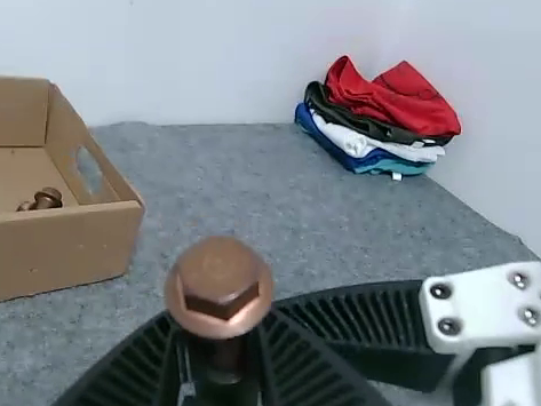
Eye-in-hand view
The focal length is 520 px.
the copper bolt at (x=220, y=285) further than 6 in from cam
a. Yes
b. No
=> b
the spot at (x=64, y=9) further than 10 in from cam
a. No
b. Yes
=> b
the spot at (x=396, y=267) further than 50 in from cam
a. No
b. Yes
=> a
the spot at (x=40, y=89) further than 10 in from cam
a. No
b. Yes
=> b
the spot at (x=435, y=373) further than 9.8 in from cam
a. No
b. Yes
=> a
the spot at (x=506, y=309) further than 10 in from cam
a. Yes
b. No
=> b
